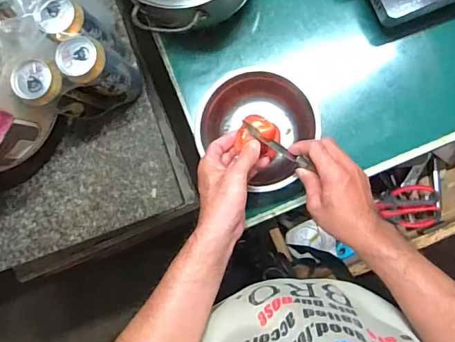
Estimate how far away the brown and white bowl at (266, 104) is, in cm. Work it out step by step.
Edge pixels: (200, 110), (295, 179)
Real size ≈ 18.1 cm
Apparent size = √((295 - 200)² + (179 - 110)²) = 117 px
Focal length ≈ 400 px
Distance from the camera = focal length × real size / apparent size = 400 × 18.1 / 117 = 61.9 cm
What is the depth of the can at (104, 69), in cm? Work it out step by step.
Edge pixels: (58, 45), (139, 95)
Real size ≈ 14.2 cm
Apparent size = √((139 - 58)² + (95 - 45)²) = 95 px
Distance from the camera = focal length × real size / apparent size = 400 × 14.2 / 95 = 59.8 cm
